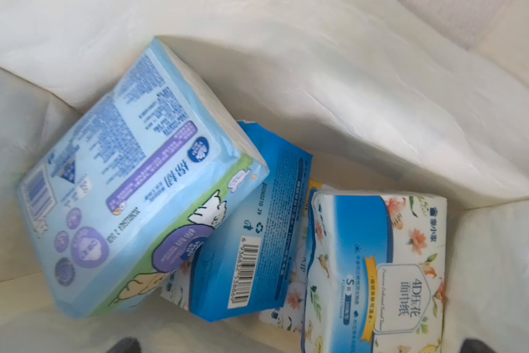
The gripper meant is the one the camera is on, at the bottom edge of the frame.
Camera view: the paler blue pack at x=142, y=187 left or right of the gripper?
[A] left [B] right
[A]

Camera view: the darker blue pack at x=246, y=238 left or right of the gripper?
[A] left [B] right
[A]

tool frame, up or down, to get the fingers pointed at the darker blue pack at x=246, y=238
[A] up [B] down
[B]

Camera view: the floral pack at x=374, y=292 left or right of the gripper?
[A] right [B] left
[A]

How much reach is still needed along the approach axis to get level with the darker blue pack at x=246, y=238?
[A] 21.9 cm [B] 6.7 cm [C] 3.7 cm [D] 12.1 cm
[D]

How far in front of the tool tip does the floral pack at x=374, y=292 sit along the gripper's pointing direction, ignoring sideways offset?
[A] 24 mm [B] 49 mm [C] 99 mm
[C]

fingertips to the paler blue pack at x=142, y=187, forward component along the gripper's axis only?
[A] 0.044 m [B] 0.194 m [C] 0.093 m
[C]

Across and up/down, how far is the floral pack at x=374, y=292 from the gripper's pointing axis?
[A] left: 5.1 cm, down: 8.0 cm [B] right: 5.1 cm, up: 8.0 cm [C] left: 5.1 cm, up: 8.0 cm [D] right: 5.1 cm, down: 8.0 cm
[D]

